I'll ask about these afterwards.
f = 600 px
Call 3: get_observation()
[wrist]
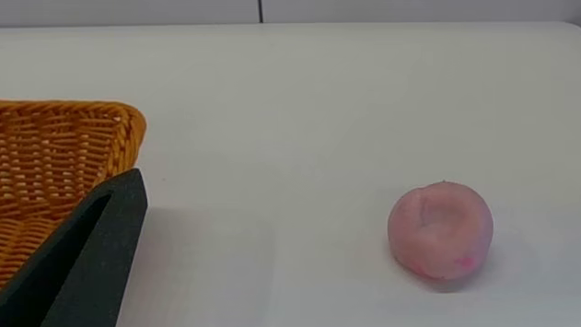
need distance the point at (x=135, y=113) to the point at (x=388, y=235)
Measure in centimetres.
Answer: 17.5 cm
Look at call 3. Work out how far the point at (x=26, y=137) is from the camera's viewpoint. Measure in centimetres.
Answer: 39.1 cm
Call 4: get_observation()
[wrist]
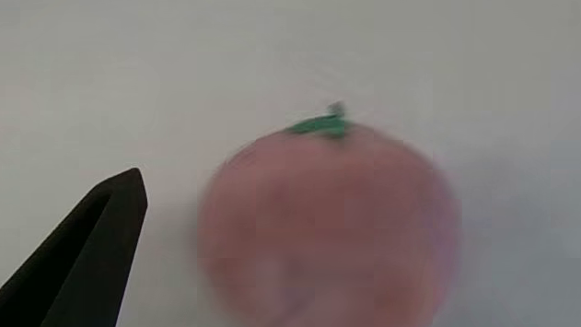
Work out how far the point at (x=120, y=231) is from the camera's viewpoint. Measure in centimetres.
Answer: 11.5 cm
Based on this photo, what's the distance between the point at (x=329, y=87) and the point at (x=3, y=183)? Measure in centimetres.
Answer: 9.0 cm
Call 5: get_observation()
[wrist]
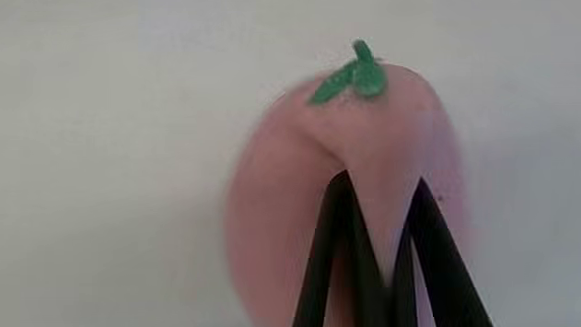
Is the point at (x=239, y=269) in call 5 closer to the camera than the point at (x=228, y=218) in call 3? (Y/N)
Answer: Y
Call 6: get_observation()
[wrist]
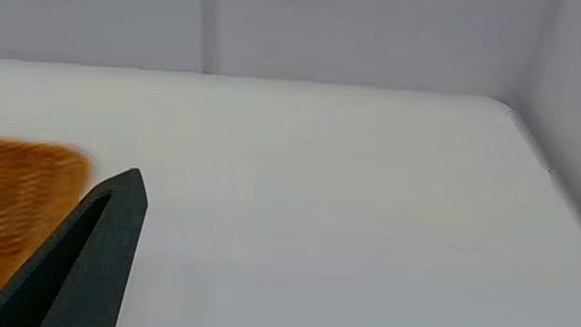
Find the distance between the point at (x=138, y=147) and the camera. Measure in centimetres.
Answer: 54.3 cm
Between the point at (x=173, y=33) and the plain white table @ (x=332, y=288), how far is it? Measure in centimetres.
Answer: 37.9 cm
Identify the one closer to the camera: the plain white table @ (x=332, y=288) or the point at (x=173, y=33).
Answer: the plain white table @ (x=332, y=288)
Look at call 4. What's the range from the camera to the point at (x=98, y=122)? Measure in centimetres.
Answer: 16.0 cm
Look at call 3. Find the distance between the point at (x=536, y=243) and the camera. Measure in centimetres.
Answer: 35.7 cm
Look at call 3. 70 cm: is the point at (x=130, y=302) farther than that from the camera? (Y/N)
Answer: N
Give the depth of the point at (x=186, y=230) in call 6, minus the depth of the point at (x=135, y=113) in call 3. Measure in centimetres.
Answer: 6.5 cm
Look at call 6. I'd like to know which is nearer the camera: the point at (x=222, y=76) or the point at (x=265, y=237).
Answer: the point at (x=265, y=237)
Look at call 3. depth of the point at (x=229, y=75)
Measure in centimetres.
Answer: 57.5 cm
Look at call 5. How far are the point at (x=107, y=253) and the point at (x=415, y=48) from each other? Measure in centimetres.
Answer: 10.0 cm
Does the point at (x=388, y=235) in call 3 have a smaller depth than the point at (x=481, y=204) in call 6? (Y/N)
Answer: Y
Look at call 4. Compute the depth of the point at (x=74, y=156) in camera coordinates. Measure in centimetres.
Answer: 15.8 cm
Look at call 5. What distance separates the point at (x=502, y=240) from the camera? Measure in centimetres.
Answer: 16.6 cm
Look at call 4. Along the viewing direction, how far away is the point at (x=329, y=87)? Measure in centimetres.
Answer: 16.8 cm
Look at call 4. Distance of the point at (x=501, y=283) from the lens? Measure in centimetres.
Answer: 17.1 cm
